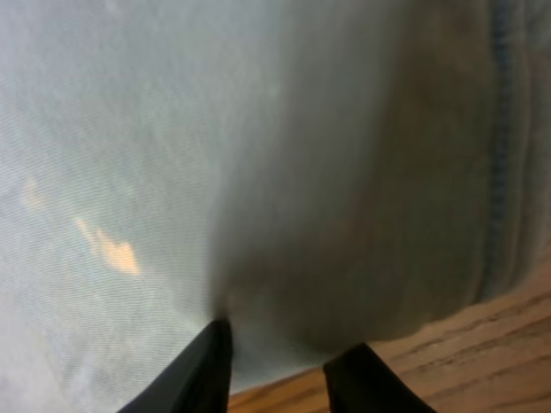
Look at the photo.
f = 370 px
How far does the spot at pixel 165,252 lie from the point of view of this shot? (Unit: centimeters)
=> ~10.1 cm
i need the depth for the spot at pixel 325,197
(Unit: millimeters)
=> ~82 mm
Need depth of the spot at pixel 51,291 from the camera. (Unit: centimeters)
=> ~12.4 cm
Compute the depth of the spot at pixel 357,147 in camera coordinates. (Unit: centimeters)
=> ~7.6 cm
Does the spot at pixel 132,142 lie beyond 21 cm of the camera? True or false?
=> False
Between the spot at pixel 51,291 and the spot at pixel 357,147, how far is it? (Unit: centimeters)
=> ~11.2 cm
